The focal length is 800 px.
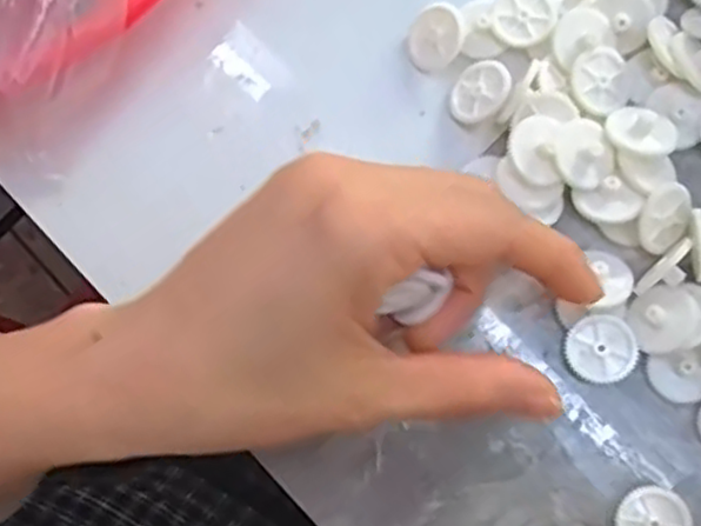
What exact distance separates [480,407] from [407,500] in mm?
53

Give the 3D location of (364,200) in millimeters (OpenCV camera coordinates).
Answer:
(3, -15, 194)

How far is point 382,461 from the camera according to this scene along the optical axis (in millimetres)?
258

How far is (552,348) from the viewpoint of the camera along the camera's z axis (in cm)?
25.9

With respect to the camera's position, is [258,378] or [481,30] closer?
[258,378]

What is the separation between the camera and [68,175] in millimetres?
294

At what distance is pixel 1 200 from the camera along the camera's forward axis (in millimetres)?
460

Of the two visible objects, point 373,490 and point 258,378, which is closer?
point 258,378

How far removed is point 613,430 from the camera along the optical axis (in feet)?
0.829

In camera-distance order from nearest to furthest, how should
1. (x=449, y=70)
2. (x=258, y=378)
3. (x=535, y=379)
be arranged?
1. (x=258, y=378)
2. (x=535, y=379)
3. (x=449, y=70)

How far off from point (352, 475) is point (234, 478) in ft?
0.482

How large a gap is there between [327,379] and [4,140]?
154 mm

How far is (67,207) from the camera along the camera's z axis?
299 mm

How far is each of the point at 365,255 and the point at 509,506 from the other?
0.111 metres

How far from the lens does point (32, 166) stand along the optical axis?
289 mm

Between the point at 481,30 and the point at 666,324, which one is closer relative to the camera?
the point at 666,324

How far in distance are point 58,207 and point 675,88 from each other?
0.726ft

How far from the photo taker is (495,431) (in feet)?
0.839

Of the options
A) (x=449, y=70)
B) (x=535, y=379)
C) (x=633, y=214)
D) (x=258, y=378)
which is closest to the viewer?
(x=258, y=378)

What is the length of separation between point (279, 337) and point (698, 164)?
156 mm

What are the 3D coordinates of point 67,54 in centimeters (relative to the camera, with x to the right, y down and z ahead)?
(-9.5, -7.0, 27.1)

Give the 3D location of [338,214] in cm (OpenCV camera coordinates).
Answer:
(-0.3, -1.2, 19.3)

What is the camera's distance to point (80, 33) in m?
0.269
